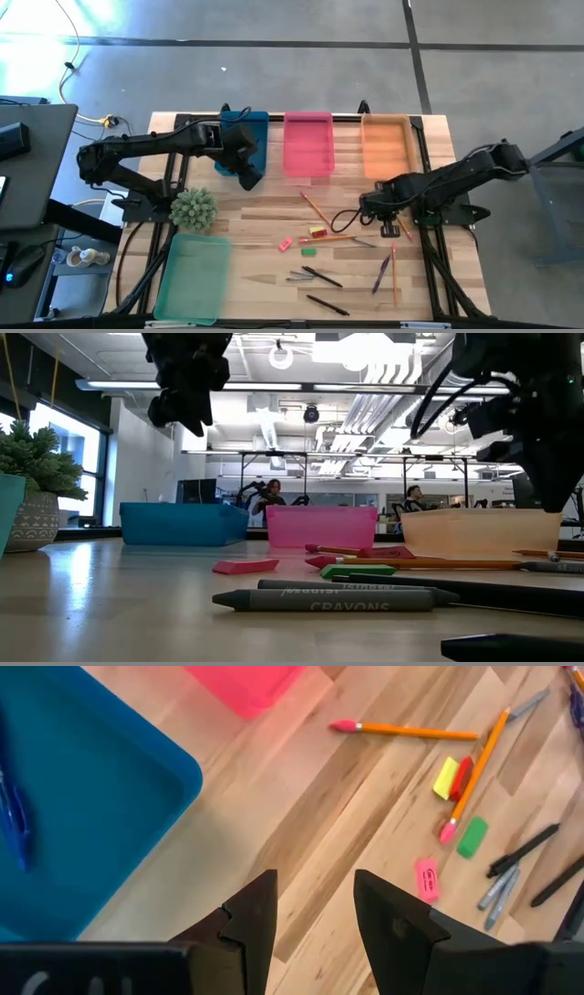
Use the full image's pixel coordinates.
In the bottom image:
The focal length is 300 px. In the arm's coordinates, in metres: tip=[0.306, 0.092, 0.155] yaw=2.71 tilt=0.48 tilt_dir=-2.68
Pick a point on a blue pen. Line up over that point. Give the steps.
Blue pen: pixel (13, 826)
Going straight down, the gripper lands at: (248, 858)
Gap right in the picture ≈ -0.172 m
Gap up in the picture ≈ 0.027 m
Picture right, in the arm's axes = (cos(yaw), sin(yaw)) = (cos(2.71), sin(2.71)) = (-0.908, 0.418)
Picture up, in the arm's axes = (-sin(yaw), cos(yaw)) = (-0.418, -0.908)
Move = gap right × picture right + gap up × picture up = -0.172 × (-0.908, 0.418) + 0.027 × (-0.418, -0.908) = (0.145, -0.096) m
New position = tip + move = (0.306, 0.092) + (0.145, -0.096) = (0.451, -0.004) m
Distance to move = √(0.145² + (-0.096)²) = 0.174 m
Lined up already (within 0.02 m)? 0.174 ≥ 0.02, so no
